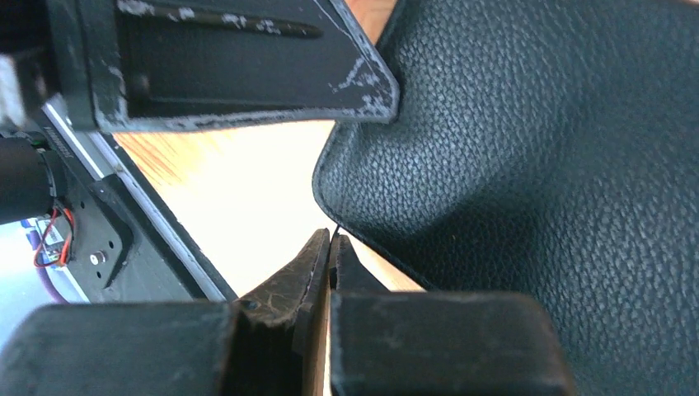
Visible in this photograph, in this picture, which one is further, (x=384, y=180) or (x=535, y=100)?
(x=384, y=180)

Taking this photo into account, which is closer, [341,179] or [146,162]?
[341,179]

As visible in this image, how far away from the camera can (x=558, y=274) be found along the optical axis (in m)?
0.117

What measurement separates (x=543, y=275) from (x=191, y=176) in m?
0.186

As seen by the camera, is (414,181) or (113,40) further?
(414,181)

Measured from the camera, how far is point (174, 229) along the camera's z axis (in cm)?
24.1

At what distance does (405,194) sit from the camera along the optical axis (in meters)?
0.136

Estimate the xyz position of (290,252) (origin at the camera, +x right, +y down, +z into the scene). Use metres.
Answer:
(-0.029, 0.030, 0.185)

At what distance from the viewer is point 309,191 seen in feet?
0.560

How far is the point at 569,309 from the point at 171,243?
0.776 feet

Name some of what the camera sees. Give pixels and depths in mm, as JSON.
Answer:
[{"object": "case", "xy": [536, 165], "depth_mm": 115}]

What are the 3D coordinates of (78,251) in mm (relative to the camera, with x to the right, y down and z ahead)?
(-218, 45, 286)

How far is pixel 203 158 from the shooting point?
201 millimetres

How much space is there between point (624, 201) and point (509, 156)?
36 mm

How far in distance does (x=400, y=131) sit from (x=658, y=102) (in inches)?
3.02

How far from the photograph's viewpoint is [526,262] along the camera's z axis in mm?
121

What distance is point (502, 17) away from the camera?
0.378 ft

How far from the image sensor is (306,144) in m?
0.165
